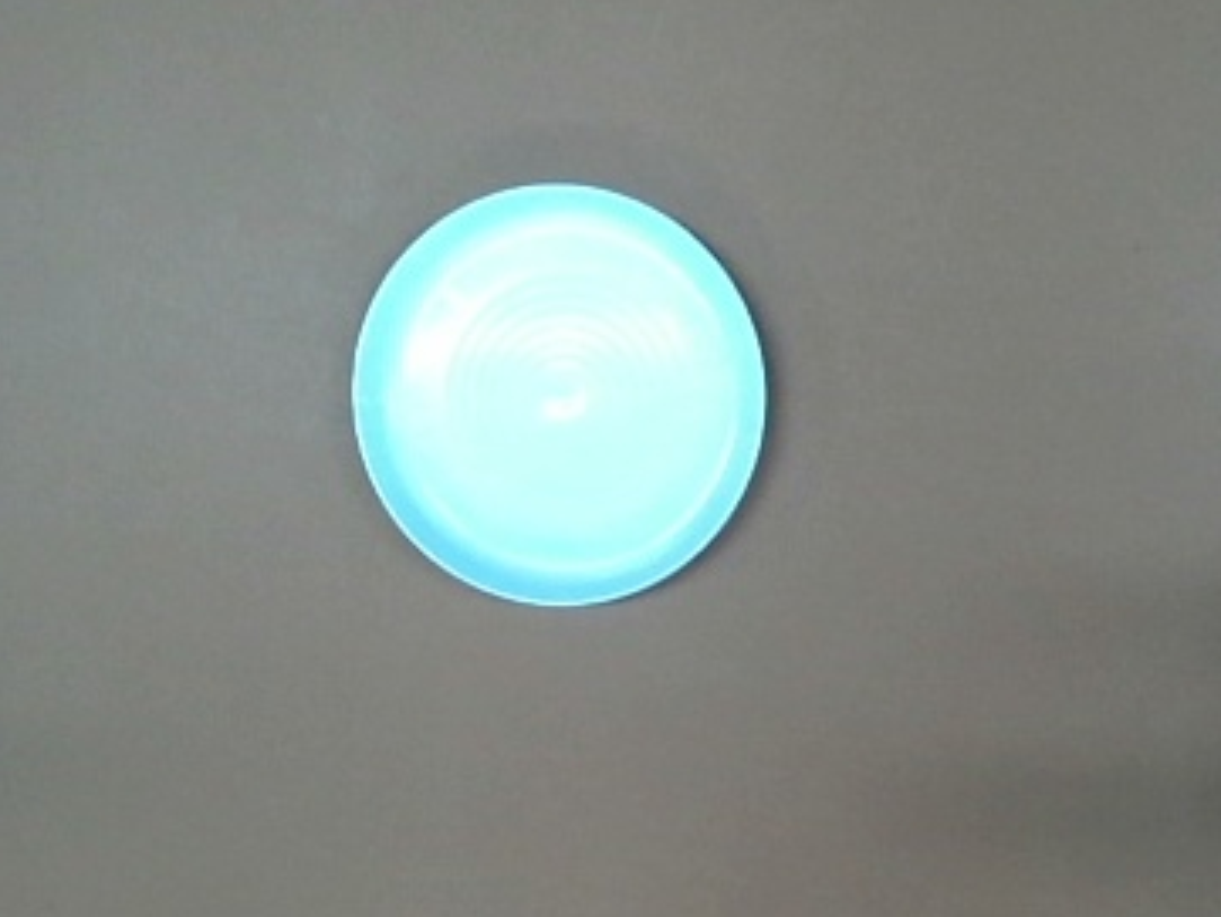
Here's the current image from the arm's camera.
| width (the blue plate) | 7 inches |
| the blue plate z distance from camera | 23 inches |
